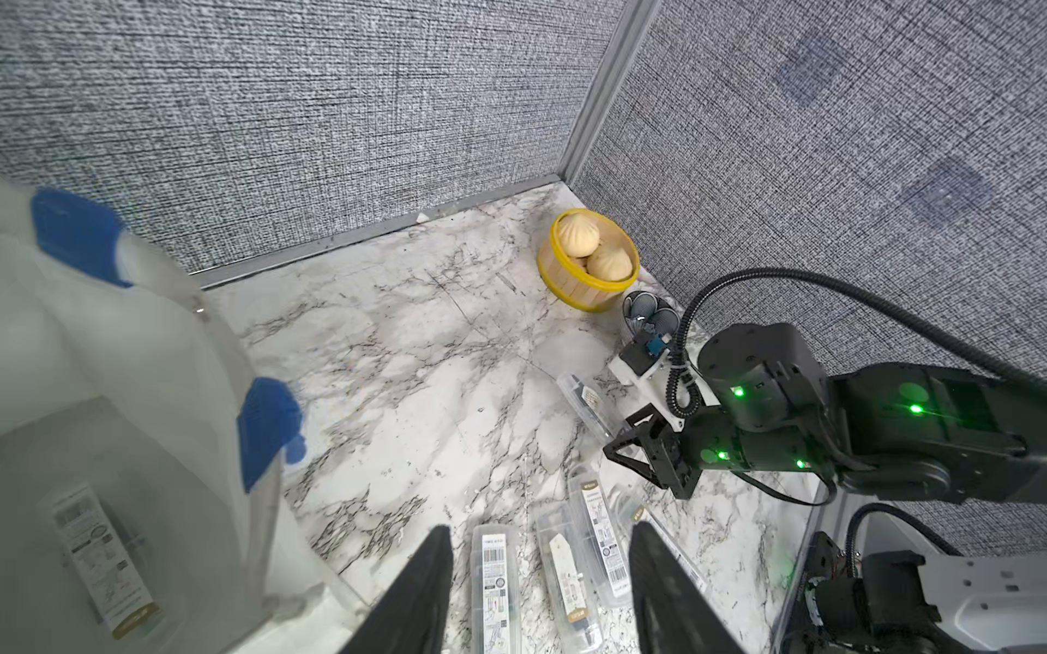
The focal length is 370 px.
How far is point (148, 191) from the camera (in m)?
0.349
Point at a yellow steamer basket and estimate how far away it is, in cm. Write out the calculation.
Location: (590, 294)
Edges: (551, 227), (621, 292)
Size in pixels = sqrt((621 - 551)^2 + (292 - 227)^2) = 96 px
Real size: about 14.6 cm
Distance = focal length * real size / size in pixels = 370 * 14.6 / 96 = 56.3 cm
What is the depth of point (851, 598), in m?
0.416
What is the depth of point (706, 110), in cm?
61.5
